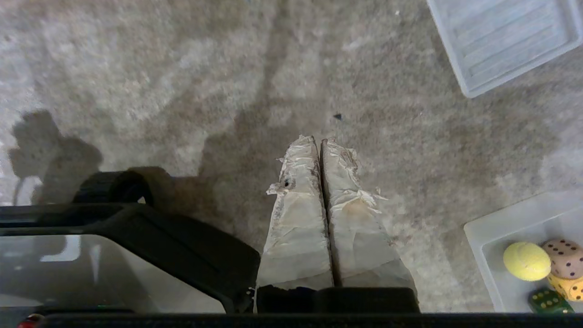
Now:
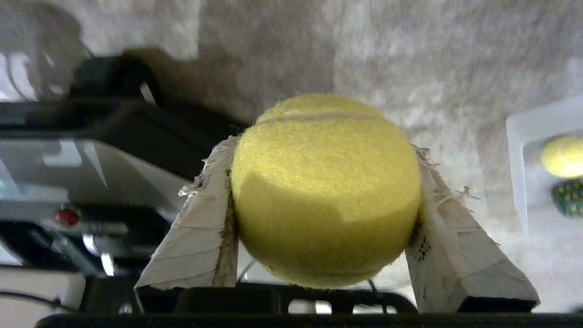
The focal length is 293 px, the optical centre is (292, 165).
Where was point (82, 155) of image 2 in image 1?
[83, 249]
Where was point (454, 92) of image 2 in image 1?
[414, 204]
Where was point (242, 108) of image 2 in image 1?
[228, 220]
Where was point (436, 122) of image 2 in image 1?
[404, 232]
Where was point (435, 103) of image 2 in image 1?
[400, 214]
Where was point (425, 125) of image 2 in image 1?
[396, 234]
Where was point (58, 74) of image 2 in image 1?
[60, 189]
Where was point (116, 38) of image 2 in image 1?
[124, 159]
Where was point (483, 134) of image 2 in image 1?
[447, 242]
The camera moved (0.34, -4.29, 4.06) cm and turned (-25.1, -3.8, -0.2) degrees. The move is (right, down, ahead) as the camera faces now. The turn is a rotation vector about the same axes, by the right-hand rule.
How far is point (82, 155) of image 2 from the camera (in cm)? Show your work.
Same point in image 1: (83, 249)
Lens distortion: small
Without the rotation = (83, 249) rotated by (25.1, 3.8, 0.2) degrees = (116, 117)
Disparity in y = 117 − 155 = -38 px
Pixels from centre = 117 − 165 = -48 px
Depth = (focal length × move down − pixels from centre × move ahead) ÷ disparity = (293 × (-4.29) − (-48) × 4.06) ÷ (-38) = (-1256.97 − (-194.88)) ÷ (-38) = -1062.09 ÷ (-38) = 27.9 cm
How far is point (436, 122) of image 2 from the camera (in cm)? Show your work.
Same point in image 1: (404, 232)
Lens distortion: small
Without the rotation = (404, 232) rotated by (25.1, 3.8, 0.2) degrees = (427, 102)
Disparity in y = 102 − 122 = -20 px
Pixels from centre = 102 − 165 = -63 px
Depth = (focal length × move down − pixels from centre × move ahead) ÷ disparity = (293 × (-4.29) − (-63) × 4.06) ÷ (-20) = (-1256.97 − (-255.78)) ÷ (-20) = -1001.19 ÷ (-20) = 50.1 cm
